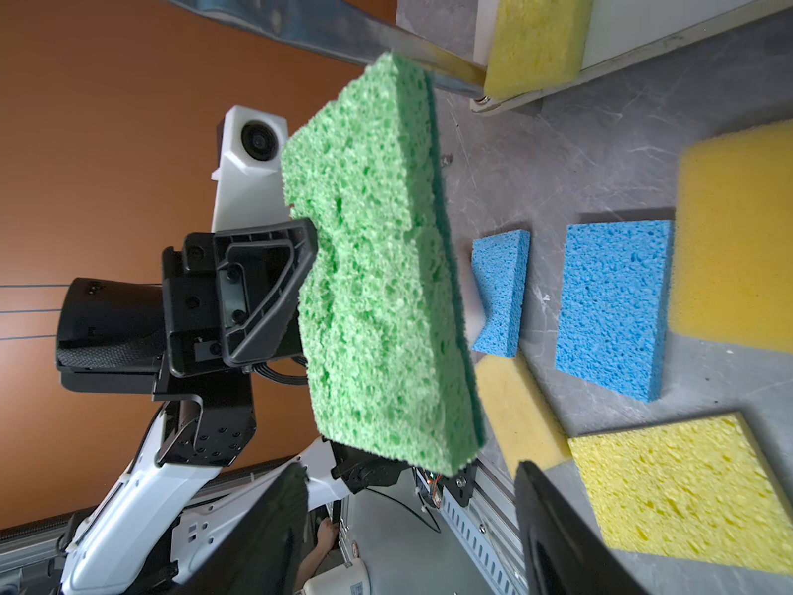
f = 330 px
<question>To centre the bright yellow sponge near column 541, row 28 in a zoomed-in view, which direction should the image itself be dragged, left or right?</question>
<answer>left</answer>
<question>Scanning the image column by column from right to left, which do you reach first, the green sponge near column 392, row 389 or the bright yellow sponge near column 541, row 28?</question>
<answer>the bright yellow sponge</answer>
